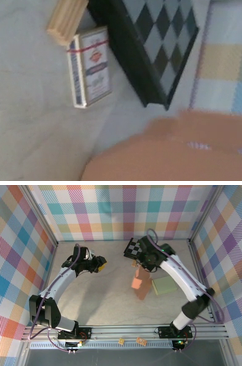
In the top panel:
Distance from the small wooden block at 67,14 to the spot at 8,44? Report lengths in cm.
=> They're about 7.8 centimeters apart.
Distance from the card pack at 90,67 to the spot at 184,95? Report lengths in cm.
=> They're about 38.0 centimeters apart.
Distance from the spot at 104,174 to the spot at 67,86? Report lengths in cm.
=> They're about 11.5 centimeters apart.
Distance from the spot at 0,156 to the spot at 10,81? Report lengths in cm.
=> They're about 7.5 centimeters apart.
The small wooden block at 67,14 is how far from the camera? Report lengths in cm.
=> Approximately 35.9 centimeters.
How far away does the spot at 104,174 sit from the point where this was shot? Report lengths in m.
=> I'd say 0.389 meters.
